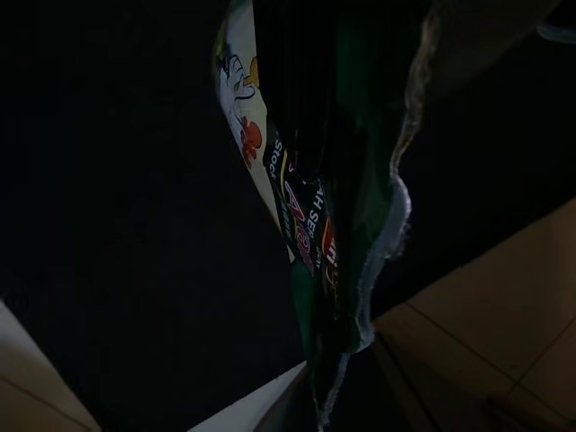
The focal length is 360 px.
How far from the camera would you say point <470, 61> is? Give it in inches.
around 3.3 in
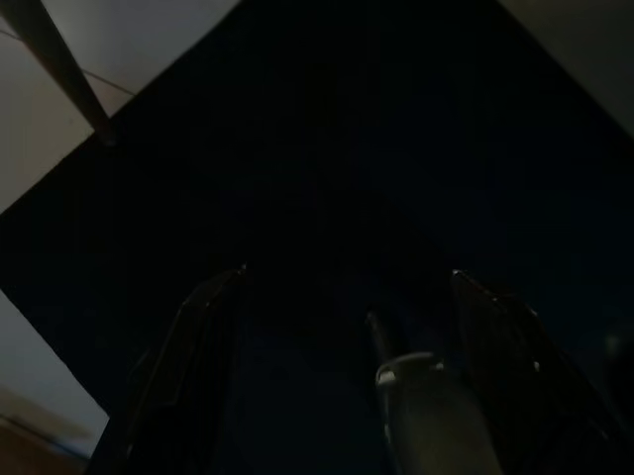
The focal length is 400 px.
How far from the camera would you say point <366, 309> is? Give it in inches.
around 25.2 in
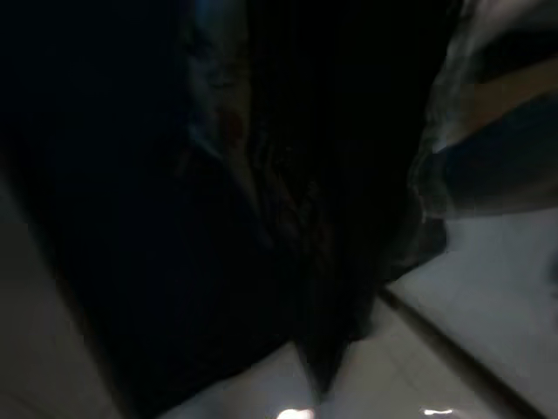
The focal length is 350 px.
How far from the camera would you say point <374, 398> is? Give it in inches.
around 36.4 in
